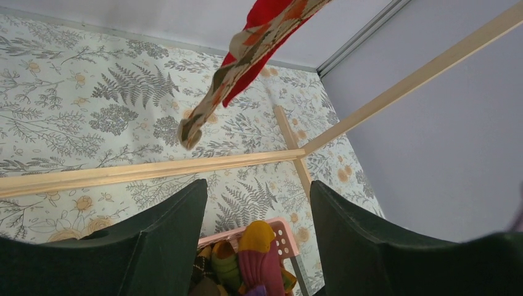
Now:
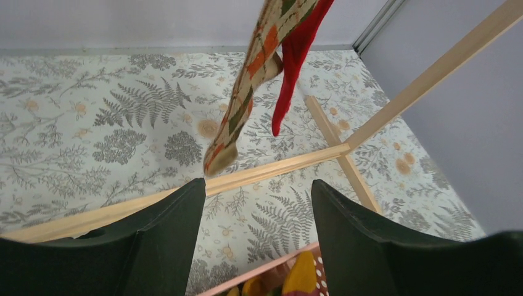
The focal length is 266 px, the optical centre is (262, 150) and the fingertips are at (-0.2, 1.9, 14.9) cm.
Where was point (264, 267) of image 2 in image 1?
[225, 233]
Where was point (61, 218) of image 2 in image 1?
[59, 172]
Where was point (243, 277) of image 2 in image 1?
[208, 239]
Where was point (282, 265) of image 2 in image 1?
[240, 232]
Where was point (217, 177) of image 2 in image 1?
[196, 159]
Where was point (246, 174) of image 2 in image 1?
[220, 160]
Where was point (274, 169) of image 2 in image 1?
[243, 160]
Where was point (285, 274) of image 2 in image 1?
[239, 236]
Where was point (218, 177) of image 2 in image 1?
[196, 159]
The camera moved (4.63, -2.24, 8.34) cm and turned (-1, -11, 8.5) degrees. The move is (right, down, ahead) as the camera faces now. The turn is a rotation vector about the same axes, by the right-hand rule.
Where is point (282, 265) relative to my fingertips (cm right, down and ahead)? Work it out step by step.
Match in image 1: (240, 232)
Lens distortion: small
With the camera's turn undone = (240, 232) rotated by (1, 11, -8.5) degrees = (303, 226)
Disparity in y = 226 - 265 = -39 px
Pixels from centre = 226 - 150 = 76 px
Depth = (focal length * move down - pixels from centre * move ahead) / disparity = (266 * (-2.24) - 76 * 8.34) / (-39) = (-595.84 - 633.84) / (-39) = -1229.68 / (-39) = 31.5 cm
Right of the camera = (x - centre x) * depth / focal length = (282 - 262) * 31.5 / 266 = 2.4 cm
Down from the camera = (y - centre y) * depth / focal length = (265 - 150) * 31.5 / 266 = 13.6 cm
Offset = (right, down, depth) - fingertips = (2.4, 13.6, 31.5) - (-0.2, 1.9, 14.9) = (2.6, 11.7, 16.6) cm
Between the fingers? no
